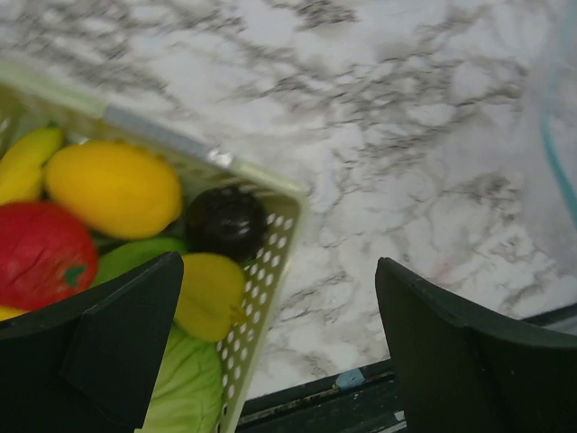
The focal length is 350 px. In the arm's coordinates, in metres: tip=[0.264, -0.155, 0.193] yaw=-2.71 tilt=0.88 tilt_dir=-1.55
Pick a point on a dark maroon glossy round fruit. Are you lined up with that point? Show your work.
Dark maroon glossy round fruit: at (225, 220)
Spot straight below the gripper: (209, 233)
Error right in the image ≈ 0.011 m
Error up in the image ≈ 0.009 m
Image right, in the arm's axes = (cos(yaw), sin(yaw)) = (cos(-2.71), sin(-2.71)) = (-0.908, -0.418)
Image up, in the arm's axes = (-sin(yaw), cos(yaw)) = (0.418, -0.908)
Move = error right × image right + error up × image up = 0.011 × (-0.908, -0.418) + 0.009 × (0.418, -0.908) = (-0.006, -0.013) m
New position = tip + move = (0.264, -0.155) + (-0.006, -0.013) = (0.258, -0.168) m
Distance to move = √((-0.006)² + (-0.013)²) = 0.014 m
Lined up (within 0.02 m)? 0.014 < 0.02, so yes
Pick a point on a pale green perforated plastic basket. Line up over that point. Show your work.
Pale green perforated plastic basket: at (32, 99)
Spot straight below the gripper: (209, 233)
Error right in the image ≈ -0.102 m
Error up in the image ≈ 0.083 m
Image right, in the arm's axes = (cos(yaw), sin(yaw)) = (cos(-2.71), sin(-2.71)) = (-0.908, -0.418)
Image up, in the arm's axes = (-sin(yaw), cos(yaw)) = (0.418, -0.908)
Move = error right × image right + error up × image up = -0.102 × (-0.908, -0.418) + 0.083 × (0.418, -0.908) = (0.127, -0.033) m
New position = tip + move = (0.264, -0.155) + (0.127, -0.033) = (0.391, -0.188) m
Distance to move = √(0.127² + (-0.033)²) = 0.131 m
Lined up before the move (within 0.02 m)? 0.131 ≥ 0.02, so no
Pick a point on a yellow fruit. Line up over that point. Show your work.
Yellow fruit: at (123, 189)
Spot straight below the gripper: (209, 233)
Error right in the image ≈ -0.057 m
Error up in the image ≈ 0.032 m
Image right, in the arm's axes = (cos(yaw), sin(yaw)) = (cos(-2.71), sin(-2.71)) = (-0.908, -0.418)
Image up, in the arm's axes = (-sin(yaw), cos(yaw)) = (0.418, -0.908)
Move = error right × image right + error up × image up = -0.057 × (-0.908, -0.418) + 0.032 × (0.418, -0.908) = (0.065, -0.005) m
New position = tip + move = (0.264, -0.155) + (0.065, -0.005) = (0.329, -0.160) m
Distance to move = √(0.065² + (-0.005)²) = 0.065 m
Lined up before the move (within 0.02 m)? 0.065 ≥ 0.02, so no
